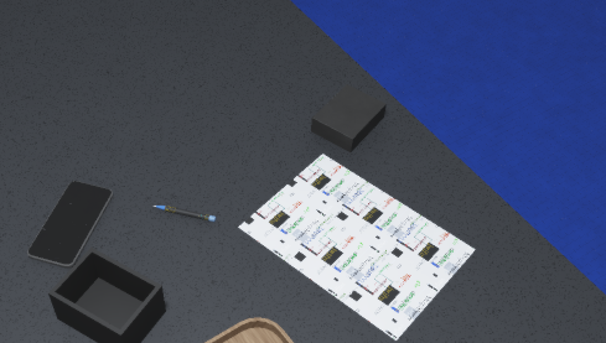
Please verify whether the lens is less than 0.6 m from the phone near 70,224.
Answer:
No.
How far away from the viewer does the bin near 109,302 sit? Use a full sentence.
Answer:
The bin near 109,302 lies at roughly 1.08 m from the camera.
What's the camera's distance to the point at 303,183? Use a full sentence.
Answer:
The estimated depth of the point at 303,183 from the camera is 1.25 m.
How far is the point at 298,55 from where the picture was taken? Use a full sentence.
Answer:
The depth of the point at 298,55 is 1.47 m.
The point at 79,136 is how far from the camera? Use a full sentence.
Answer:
Seen from the camera, the point at 79,136 lies at a depth of 1.30 m.
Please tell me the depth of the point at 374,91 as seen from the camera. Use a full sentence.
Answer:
Measured from the camera, the point at 374,91 is 1.41 m away.
